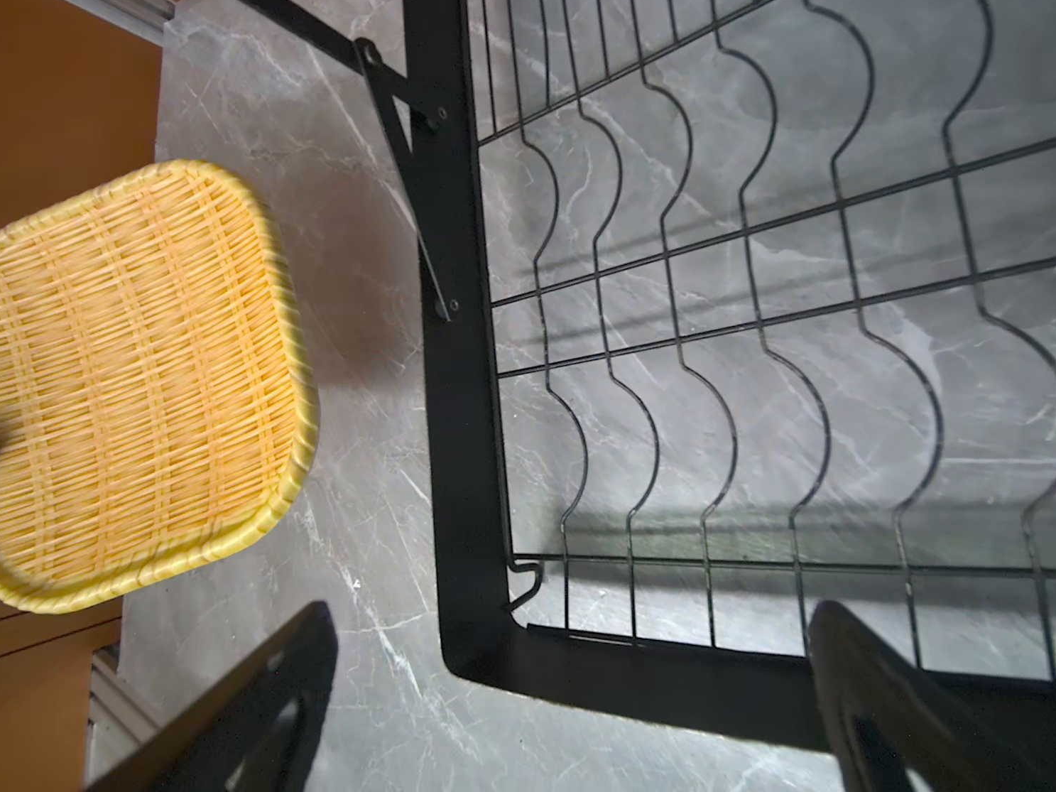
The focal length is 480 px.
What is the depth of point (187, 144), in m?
0.515
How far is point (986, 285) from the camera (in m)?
0.178
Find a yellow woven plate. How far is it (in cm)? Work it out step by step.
Location: (126, 364)
Edge pixels: (61, 204), (175, 573)
Size in the image = √((175 − 61)² + (573 − 204)²) = 386 px
Actual size ≈ 20.1 cm
Distance = focal length × actual size ÷ size in the image = 480 × 20.1 ÷ 386 = 25.0 cm
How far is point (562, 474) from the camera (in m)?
0.265
